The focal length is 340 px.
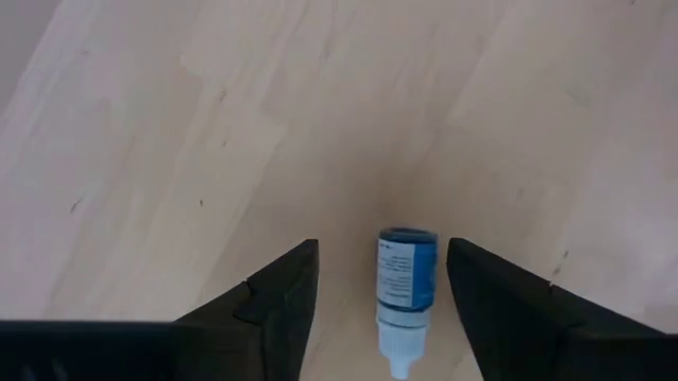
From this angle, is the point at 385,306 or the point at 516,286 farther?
the point at 385,306

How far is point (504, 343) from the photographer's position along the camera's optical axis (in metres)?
0.073

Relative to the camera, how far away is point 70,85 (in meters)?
0.123

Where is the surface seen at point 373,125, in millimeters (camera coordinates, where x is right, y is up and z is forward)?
(11, 24, 122)

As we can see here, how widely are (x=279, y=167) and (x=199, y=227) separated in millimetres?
36

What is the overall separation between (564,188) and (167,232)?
143 mm

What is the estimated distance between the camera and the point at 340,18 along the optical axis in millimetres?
122

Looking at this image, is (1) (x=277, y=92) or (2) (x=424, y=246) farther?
(1) (x=277, y=92)

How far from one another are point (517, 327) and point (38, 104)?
0.544ft

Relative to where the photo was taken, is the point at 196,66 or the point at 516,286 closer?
the point at 516,286

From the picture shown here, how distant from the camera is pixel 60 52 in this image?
12.3 centimetres

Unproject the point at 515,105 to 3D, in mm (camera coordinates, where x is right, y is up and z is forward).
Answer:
(62, 32, 122)

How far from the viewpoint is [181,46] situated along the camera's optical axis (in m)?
0.123

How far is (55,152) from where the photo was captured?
123 millimetres

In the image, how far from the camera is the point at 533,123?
4.80 inches

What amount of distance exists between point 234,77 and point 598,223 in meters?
0.140

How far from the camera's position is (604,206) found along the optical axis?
0.122m
